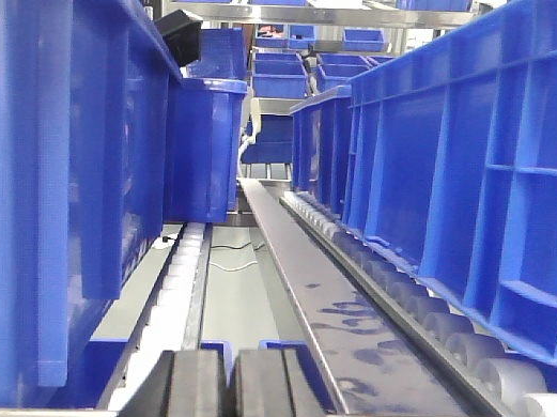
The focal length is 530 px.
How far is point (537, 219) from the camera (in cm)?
24.1
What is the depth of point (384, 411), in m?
0.214
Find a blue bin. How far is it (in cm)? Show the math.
Position in the image: (204, 111)
Edge pixels: (200, 221), (208, 79)
Size in the image = √((208 − 200)² + (221 − 79)²) = 142 px
Physical size ≈ 17.2 cm
Depth = focal length × physical size ÷ size in the image = 530 × 17.2 ÷ 142 = 64.2 cm
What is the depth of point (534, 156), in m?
0.241
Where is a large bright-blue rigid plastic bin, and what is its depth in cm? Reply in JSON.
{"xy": [27, 128], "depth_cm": 18.7}
